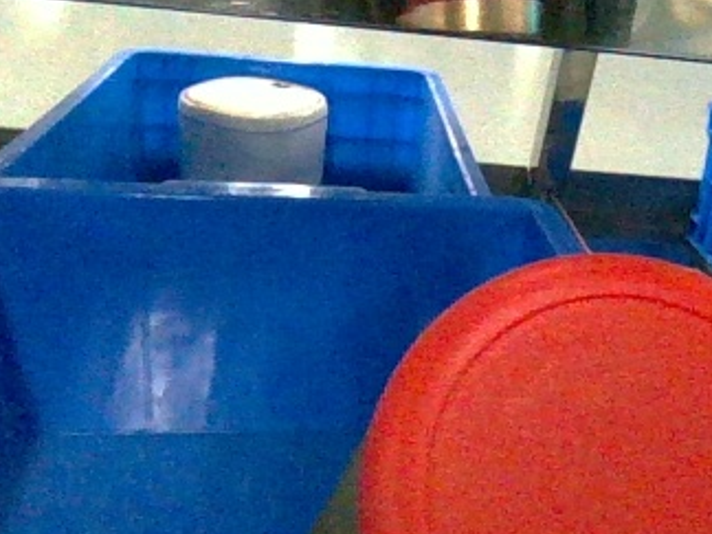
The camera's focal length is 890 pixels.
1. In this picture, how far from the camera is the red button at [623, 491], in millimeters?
approximately 62 mm
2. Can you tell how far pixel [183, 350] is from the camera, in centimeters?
approximately 57.9 cm
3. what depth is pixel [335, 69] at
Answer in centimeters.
approximately 95.2 cm
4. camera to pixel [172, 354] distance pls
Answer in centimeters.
approximately 57.9 cm
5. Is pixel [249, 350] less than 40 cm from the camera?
no
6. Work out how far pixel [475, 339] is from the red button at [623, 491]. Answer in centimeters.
approximately 1.5 cm
